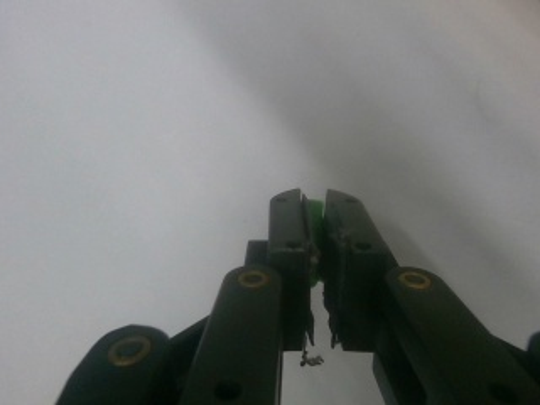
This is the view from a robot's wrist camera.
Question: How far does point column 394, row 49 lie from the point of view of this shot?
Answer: Roughly 15.9 centimetres.

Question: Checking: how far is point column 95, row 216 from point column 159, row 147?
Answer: 3.8 centimetres or so.

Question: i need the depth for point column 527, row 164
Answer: Depth: 14.6 centimetres.

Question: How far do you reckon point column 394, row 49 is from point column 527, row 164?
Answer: Somewhere around 7.3 centimetres.

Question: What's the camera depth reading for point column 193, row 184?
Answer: About 15.1 centimetres from the camera.

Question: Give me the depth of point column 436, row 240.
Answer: Somewhere near 14.2 centimetres.

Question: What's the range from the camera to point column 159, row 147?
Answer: That's 15.5 centimetres.

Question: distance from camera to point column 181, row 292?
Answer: Depth: 14.2 centimetres.

